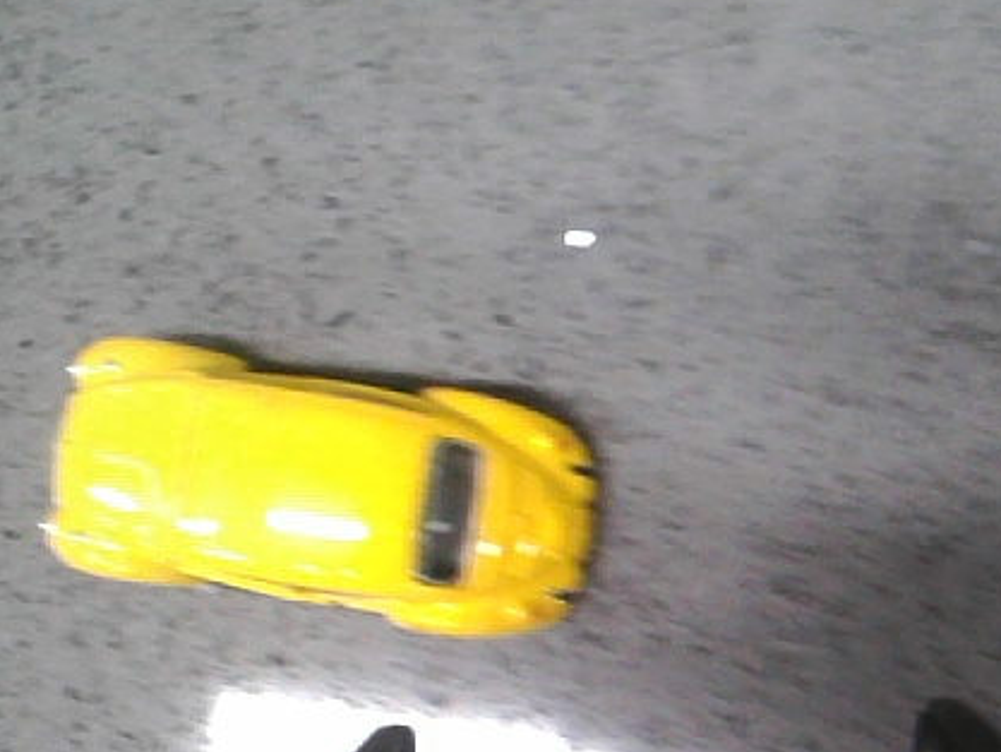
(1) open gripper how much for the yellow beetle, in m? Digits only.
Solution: 0.041
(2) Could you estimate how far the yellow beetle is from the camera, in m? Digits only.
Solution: 0.218
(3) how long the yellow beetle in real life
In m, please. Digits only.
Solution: 0.103
